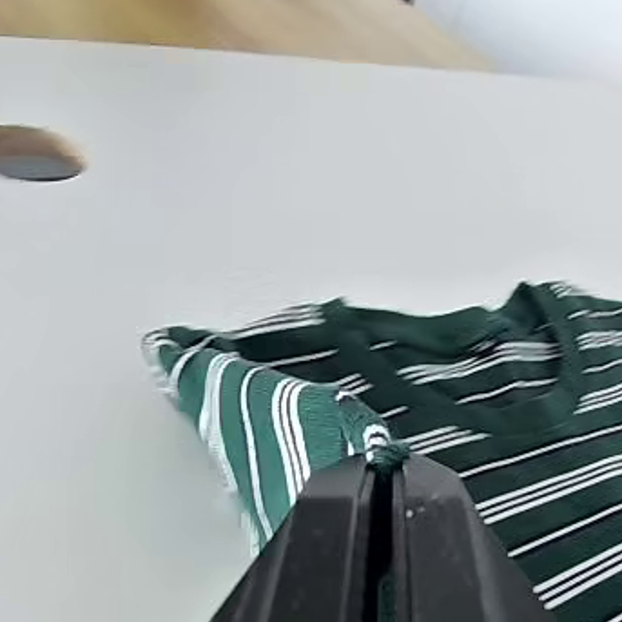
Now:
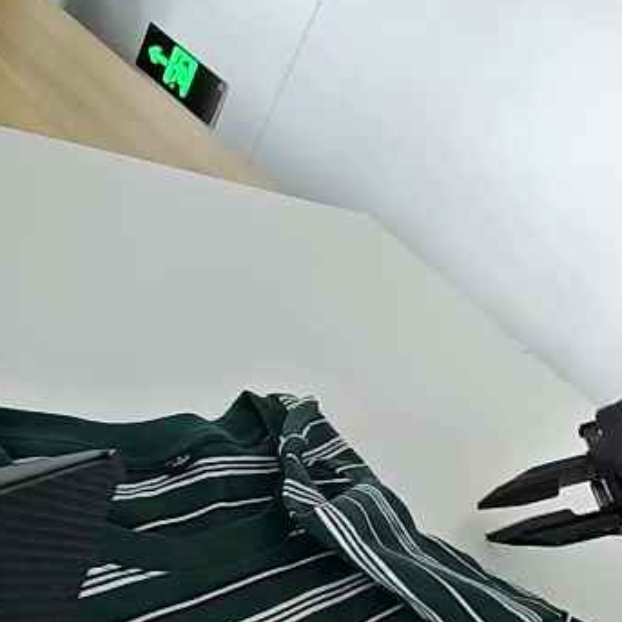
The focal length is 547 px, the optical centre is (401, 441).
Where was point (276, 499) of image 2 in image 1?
[561, 380]
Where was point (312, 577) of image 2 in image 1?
[609, 447]
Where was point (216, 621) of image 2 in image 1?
[532, 476]
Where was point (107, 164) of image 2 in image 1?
[367, 76]
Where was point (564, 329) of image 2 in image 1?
out of view
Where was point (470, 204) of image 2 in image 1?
out of view
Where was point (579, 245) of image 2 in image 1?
out of view
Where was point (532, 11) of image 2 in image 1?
out of view
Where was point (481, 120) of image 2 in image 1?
out of view
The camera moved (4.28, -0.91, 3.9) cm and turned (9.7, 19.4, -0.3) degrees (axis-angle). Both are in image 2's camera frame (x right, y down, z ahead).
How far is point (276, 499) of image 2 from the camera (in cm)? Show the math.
In image 1: (561, 380)
Lens distortion: small
Corrected for the turn = (561, 380) rotated by (-9.7, -19.4, 0.3) degrees = (371, 475)
Disparity in x = 371 − 276 = 95 px
Pixels from centre = 371 − 401 = -30 px
Depth = (focal length × move right − pixels from centre × move ahead) / disparity = (547 × 4.28 − (-30) × 3.9) / 95 = (2341.16 − (-117)) / 95 = 2458.16 / 95 = 25.9 cm
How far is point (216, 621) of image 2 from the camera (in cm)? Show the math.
In image 1: (532, 476)
Lens distortion: small
Corrected for the turn = (532, 476) rotated by (-9.7, -19.4, 0.3) degrees = (344, 570)
Disparity in x = 344 − 216 = 128 px
Pixels from centre = 344 − 401 = -57 px
Depth = (focal length × move right − pixels from centre × move ahead) / disparity = (547 × 4.28 − (-57) × 3.9) / 128 = (2341.16 − (-222.3)) / 128 = 2563.46 / 128 = 20.0 cm
